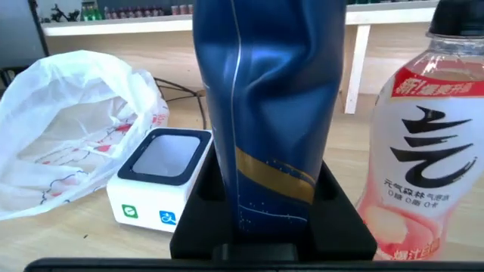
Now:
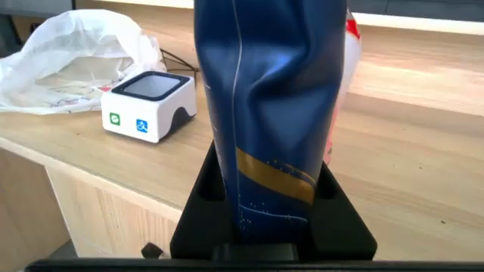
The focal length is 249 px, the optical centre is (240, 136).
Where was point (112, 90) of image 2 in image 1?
[118, 173]
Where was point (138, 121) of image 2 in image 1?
[162, 212]
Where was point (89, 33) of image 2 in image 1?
[69, 80]
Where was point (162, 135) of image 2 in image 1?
hidden
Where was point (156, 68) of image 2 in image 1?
[158, 111]
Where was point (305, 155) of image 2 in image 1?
on the gripper
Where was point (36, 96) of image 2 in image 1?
[22, 179]
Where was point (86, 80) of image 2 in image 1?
[77, 136]
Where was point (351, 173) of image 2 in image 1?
[455, 236]
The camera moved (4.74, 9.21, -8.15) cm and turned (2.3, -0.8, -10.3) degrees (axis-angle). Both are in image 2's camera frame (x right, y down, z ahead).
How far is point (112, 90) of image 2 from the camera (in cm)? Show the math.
Match in image 1: (118, 173)
Lens distortion: small
Without the rotation = (118, 173) rotated by (-2.3, 0.8, 10.3) degrees = (116, 161)
Disparity in y = 161 - 90 = 71 px
Pixels from centre = 161 - 136 = 25 px
Depth = (focal length * move down - pixels from centre * move ahead) / disparity = (249 * 9.21 - 25 * (-8.15)) / 71 = (2293.29 - (-203.75)) / 71 = 2497.04 / 71 = 35.2 cm
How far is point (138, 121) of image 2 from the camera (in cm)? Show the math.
Match in image 1: (162, 212)
Lens distortion: small
Without the rotation = (162, 212) rotated by (-2.3, 0.8, 10.3) degrees = (152, 208)
Disparity in y = 208 - 121 = 87 px
Pixels from centre = 208 - 136 = 72 px
Depth = (focal length * move down - pixels from centre * move ahead) / disparity = (249 * 9.21 - 72 * (-8.15)) / 87 = (2293.29 - (-586.8)) / 87 = 2880.09 / 87 = 33.1 cm
